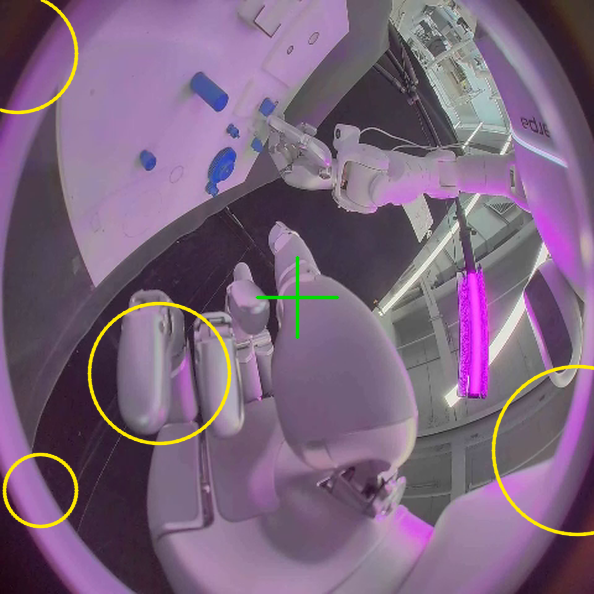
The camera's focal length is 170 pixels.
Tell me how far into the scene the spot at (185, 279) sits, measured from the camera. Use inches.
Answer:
27.7
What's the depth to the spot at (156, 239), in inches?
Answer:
8.9
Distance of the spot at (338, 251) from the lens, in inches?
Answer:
40.5
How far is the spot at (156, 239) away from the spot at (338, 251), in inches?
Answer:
38.5
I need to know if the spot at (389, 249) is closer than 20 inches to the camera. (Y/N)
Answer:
N.
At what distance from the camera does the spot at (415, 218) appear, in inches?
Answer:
37.0
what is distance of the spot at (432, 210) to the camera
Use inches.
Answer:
36.1
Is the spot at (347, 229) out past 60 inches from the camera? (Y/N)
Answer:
N.
